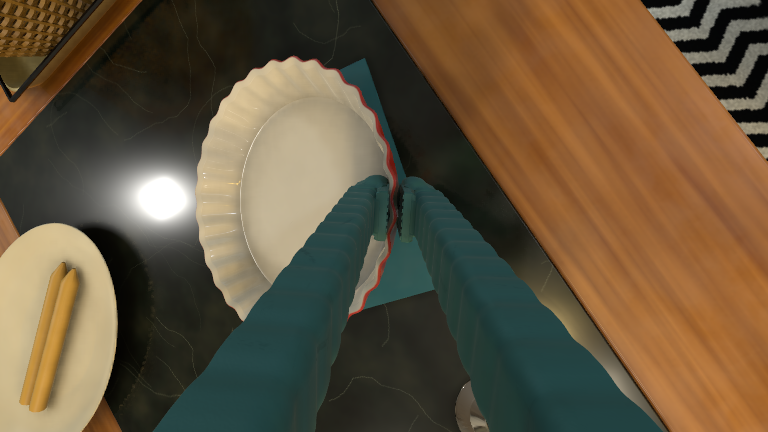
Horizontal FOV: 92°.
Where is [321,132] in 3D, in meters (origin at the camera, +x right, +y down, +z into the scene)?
(-0.060, -0.081, 0.361)

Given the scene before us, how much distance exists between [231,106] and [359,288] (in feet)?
0.75

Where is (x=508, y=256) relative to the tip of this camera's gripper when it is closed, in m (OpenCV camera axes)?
(0.113, 0.047, 0.059)

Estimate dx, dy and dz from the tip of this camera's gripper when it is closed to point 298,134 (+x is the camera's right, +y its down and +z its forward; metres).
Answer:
(-0.094, -0.075, 0.074)

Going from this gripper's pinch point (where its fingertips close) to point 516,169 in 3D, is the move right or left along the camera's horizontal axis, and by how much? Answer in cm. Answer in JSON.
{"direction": "right", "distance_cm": 11.8}

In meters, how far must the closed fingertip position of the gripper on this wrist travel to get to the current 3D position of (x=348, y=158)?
0.07

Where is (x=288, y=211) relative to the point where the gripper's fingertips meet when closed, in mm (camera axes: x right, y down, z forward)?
(-107, 3, 86)

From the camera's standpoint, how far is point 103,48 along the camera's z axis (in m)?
0.48

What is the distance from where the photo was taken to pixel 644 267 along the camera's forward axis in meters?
0.33

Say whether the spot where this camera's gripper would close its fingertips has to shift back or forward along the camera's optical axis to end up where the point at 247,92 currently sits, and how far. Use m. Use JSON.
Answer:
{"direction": "forward", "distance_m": 0.069}

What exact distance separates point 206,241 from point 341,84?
0.771 feet

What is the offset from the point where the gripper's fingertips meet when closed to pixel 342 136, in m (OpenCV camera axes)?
(-0.047, -0.066, 0.044)

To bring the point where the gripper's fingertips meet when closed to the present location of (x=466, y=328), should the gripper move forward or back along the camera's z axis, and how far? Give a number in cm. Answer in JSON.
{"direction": "back", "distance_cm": 17.6}

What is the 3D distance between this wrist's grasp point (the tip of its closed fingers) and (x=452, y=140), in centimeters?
11.3

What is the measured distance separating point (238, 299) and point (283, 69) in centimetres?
23.2

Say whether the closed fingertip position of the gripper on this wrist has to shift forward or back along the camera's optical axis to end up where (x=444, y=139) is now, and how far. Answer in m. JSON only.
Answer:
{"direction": "forward", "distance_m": 0.070}

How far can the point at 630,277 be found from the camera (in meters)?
0.34

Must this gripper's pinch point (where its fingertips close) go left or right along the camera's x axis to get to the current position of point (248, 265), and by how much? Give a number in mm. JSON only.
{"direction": "left", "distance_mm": 159}

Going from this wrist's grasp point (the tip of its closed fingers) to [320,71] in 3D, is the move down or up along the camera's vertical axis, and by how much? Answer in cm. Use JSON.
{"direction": "up", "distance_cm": 11.3}

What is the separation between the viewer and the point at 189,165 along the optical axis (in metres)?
0.46
